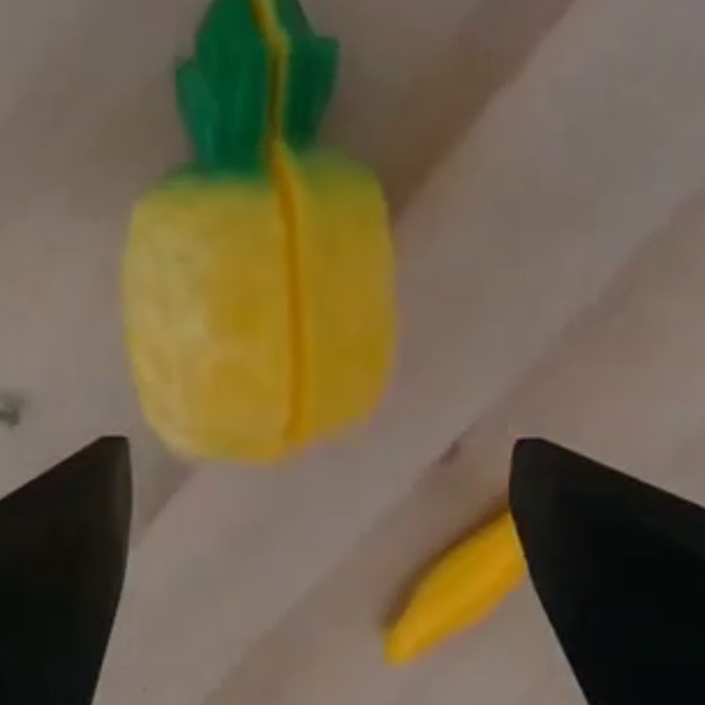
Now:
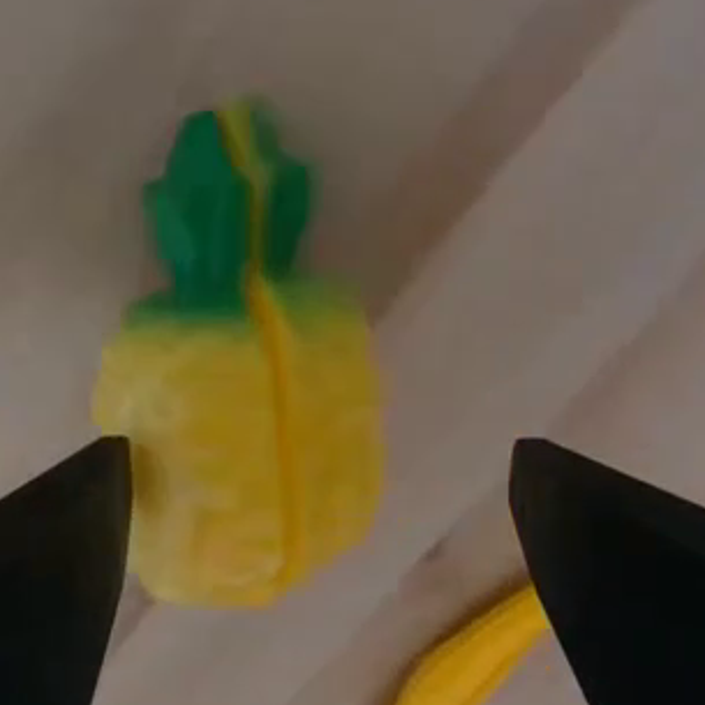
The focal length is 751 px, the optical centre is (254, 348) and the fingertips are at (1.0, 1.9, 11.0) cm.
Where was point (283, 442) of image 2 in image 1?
[295, 298]
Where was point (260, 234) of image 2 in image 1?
[283, 102]
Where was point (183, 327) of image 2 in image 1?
[202, 188]
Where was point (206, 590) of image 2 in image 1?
[223, 442]
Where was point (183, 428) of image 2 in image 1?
[202, 284]
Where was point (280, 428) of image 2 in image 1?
[293, 284]
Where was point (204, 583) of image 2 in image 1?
[220, 430]
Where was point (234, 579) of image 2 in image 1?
[245, 428]
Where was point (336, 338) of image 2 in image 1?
[353, 208]
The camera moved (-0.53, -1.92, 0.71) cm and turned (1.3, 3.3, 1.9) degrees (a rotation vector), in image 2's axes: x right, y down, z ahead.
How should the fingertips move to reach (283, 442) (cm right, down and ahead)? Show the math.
In image 1: (295, 298)
Lens distortion: small
Without the rotation = (295, 298) rotated by (-1.3, -3.3, -1.9) degrees = (250, 315)
Shift in y = 315 − 442 = -127 px
Pixels from centre = 315 − 348 = -33 px
Depth = (focal length × move down − pixels from centre × move ahead) ÷ shift = (751 × (-1.92) − (-33) × 0.71) ÷ (-127) = (-1441.92 − (-23.43)) ÷ (-127) = -1418.49 ÷ (-127) = 11.2 cm
Right of the camera = (x − centre x) × depth ÷ focal length = (283 − 254) × 11.2 ÷ 751 = 0.4 cm
Down from the camera = (y − centre y) × depth ÷ focal length = (442 − 348) × 11.2 ÷ 751 = 1.4 cm
Offset = (right, down, depth) − fingertips = (0.4, 1.4, 11.2) − (1.0, 1.9, 11.0) = (-0.6, -0.5, 0.2) cm
Between the fingers? yes
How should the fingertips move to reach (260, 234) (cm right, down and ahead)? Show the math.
In image 1: (283, 102)
Lens distortion: small
Without the rotation = (283, 102) rotated by (-1.3, -3.3, -1.9) degrees = (232, 121)
Shift in y = 121 − 234 = -113 px
Pixels from centre = 121 − 348 = -227 px
Depth = (focal length × move down − pixels from centre × move ahead) ÷ shift = (751 × (-1.92) − (-227) × 0.71) ÷ (-113) = (-1441.92 − (-161.17)) ÷ (-113) = -1280.75 ÷ (-113) = 11.3 cm
Right of the camera = (x − centre x) × depth ÷ focal length = (260 − 254) × 11.3 ÷ 751 = 0.1 cm
Down from the camera = (y − centre y) × depth ÷ focal length = (234 − 348) × 11.3 ÷ 751 = -1.7 cm
Offset = (right, down, depth) − fingertips = (0.1, -1.7, 11.3) − (1.0, 1.9, 11.0) = (-0.9, -3.6, 0.3) cm
Between the fingers? no
